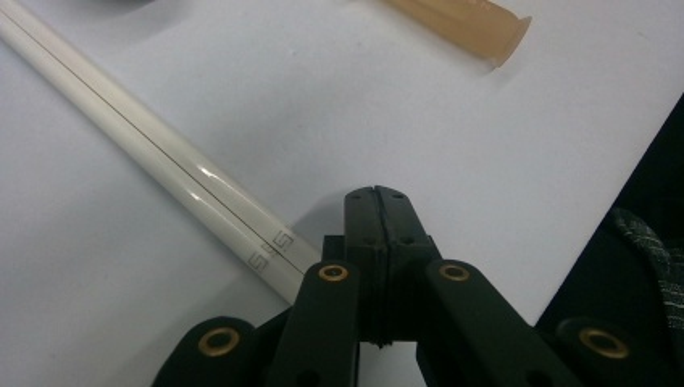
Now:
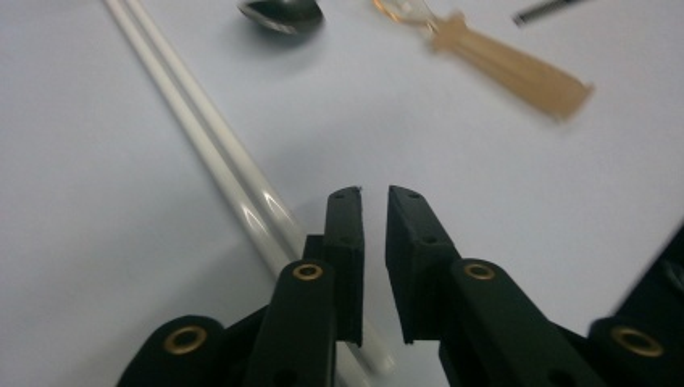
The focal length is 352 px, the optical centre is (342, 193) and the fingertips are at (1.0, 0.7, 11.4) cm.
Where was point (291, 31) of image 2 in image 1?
out of view
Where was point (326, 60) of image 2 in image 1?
[194, 11]
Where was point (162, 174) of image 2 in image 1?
out of view
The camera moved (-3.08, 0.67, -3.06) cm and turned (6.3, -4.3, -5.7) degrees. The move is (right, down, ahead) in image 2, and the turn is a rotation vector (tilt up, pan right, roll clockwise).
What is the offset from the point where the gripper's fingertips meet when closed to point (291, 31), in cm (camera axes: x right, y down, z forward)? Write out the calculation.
In image 1: out of view, so can't triangulate
Depth ≈ 15.6 cm
Right of the camera = (x - centre x) · depth / focal length = (291 - 342) · 15.6 / 352 = -2.3 cm
Down from the camera = (y - centre y) · depth / focal length = (31 - 193) · 15.6 / 352 = -7.2 cm
From the fingertips = (right, down, depth) - fingertips = (-2.3, -7.2, 15.6) - (1.0, 0.7, 11.4) = (-3.3, -7.9, 4.2) cm
Between the fingers? no
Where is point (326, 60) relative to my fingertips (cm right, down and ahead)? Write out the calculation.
In image 1: (194, 11)
Lens distortion: small
With the camera's turn undone = (194, 11) rotated by (-6.3, 4.3, 5.7) degrees = (246, 50)
Disparity in x = 246 - 326 = -80 px
Pixels from centre = 246 - 342 = -96 px
Depth = (focal length · move right - pixels from centre · move ahead) / disparity = (352 · (-3.08) - (-96) · (-3.06)) / (-80) = (-1084.16 - 293.76) / (-80) = -1377.92 / (-80) = 17.2 cm
Right of the camera = (x - centre x) · depth / focal length = (326 - 342) · 17.2 / 352 = -0.8 cm
Down from the camera = (y - centre y) · depth / focal length = (60 - 193) · 17.2 / 352 = -6.5 cm
From the fingertips = (right, down, depth) - fingertips = (-0.8, -6.5, 17.2) - (1.0, 0.7, 11.4) = (-1.8, -7.2, 5.8) cm
Between the fingers? no
